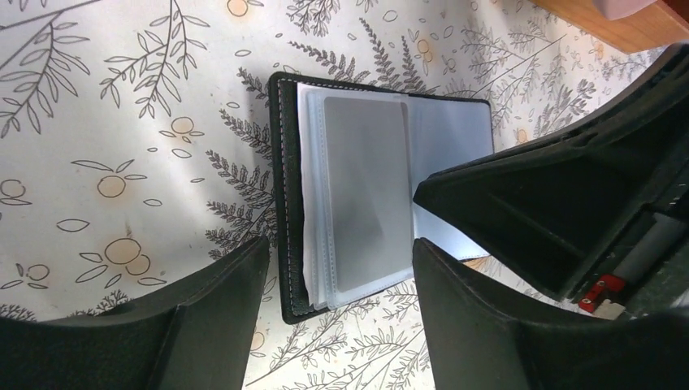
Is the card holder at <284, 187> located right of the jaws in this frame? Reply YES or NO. NO
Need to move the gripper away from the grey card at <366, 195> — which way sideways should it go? Left
